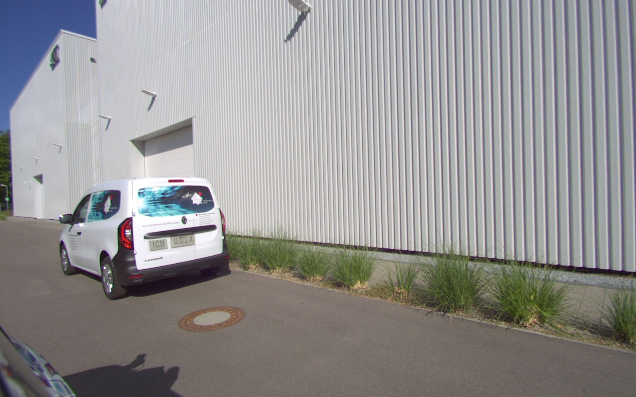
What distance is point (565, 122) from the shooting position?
5181mm

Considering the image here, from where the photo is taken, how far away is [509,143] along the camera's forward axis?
5.69 metres

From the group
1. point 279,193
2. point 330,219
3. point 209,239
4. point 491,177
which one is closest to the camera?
point 209,239

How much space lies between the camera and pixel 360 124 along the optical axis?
766cm

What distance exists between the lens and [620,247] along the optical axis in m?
4.84

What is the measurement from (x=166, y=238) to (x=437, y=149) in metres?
4.98

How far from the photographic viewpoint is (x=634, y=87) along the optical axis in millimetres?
4699

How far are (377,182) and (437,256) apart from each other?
190cm

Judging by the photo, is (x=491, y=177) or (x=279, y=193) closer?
(x=491, y=177)

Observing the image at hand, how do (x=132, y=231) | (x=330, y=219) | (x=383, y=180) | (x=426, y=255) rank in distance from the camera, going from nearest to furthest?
(x=132, y=231)
(x=426, y=255)
(x=383, y=180)
(x=330, y=219)

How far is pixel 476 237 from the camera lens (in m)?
6.09

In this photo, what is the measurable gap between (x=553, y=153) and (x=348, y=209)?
158 inches

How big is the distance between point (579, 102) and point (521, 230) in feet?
6.67

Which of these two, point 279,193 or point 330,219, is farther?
point 279,193

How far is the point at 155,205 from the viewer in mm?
4891

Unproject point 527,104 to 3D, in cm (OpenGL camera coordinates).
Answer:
(338, 148, -557)

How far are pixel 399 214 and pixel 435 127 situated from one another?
181cm

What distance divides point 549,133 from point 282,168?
6122 mm

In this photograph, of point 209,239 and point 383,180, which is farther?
point 383,180

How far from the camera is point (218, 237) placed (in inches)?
222

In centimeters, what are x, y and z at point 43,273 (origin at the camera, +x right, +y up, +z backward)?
(-603, -159, -729)

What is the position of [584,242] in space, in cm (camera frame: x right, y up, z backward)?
(391, -64, -507)

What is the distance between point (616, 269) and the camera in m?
4.88
